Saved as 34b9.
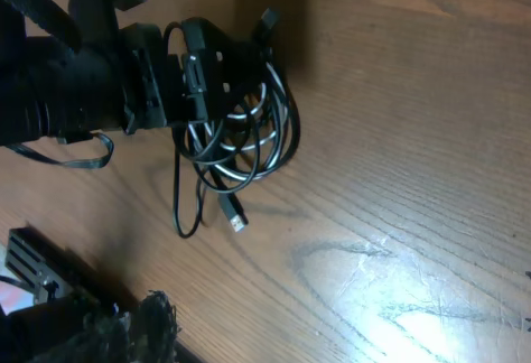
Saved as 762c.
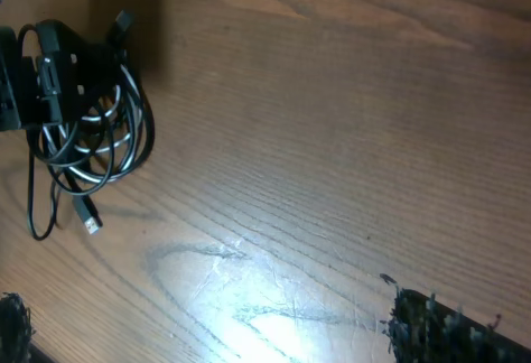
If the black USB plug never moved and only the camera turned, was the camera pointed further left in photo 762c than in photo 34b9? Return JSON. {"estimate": "no"}
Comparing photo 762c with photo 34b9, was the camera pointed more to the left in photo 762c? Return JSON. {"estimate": "no"}
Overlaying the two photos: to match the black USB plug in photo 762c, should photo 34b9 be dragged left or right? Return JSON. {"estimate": "left"}
